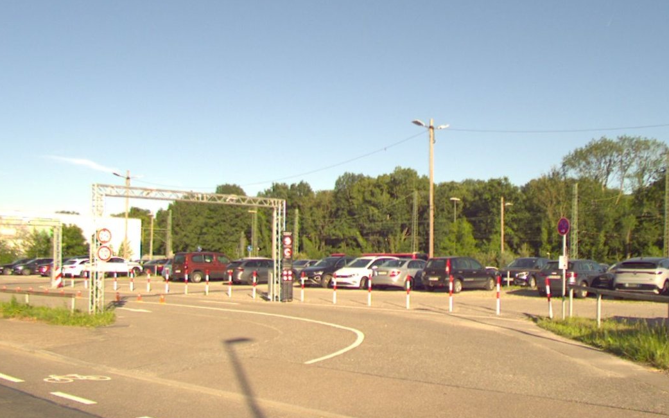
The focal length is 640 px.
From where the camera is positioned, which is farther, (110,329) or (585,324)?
(110,329)

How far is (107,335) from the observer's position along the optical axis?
14328 mm

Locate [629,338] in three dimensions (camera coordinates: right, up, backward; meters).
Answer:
(5.32, -2.26, -11.19)

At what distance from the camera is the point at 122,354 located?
38.6 ft

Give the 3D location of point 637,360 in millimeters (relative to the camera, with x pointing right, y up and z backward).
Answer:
(4837, -2343, -9872)

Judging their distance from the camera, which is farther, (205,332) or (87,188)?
(87,188)

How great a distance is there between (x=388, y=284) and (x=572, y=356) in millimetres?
17581

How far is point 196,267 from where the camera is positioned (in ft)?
128

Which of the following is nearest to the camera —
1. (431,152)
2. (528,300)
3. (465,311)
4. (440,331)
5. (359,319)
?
(440,331)

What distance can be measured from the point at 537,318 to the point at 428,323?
130 inches

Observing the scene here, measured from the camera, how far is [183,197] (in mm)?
19743

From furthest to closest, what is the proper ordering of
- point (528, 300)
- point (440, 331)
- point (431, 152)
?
point (431, 152) → point (528, 300) → point (440, 331)

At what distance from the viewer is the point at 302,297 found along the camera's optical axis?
26911 mm

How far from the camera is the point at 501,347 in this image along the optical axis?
11.5 metres

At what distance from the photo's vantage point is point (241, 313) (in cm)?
1875

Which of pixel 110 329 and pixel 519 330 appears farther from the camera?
pixel 110 329

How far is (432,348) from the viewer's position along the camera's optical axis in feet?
37.2

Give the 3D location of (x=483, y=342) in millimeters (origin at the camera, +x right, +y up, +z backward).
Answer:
(2846, -2464, -11944)

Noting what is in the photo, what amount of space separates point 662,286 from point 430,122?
49.4 feet

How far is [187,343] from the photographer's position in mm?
13047

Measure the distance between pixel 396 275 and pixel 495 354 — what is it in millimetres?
17263

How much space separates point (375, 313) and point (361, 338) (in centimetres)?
581

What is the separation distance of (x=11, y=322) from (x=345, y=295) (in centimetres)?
1377
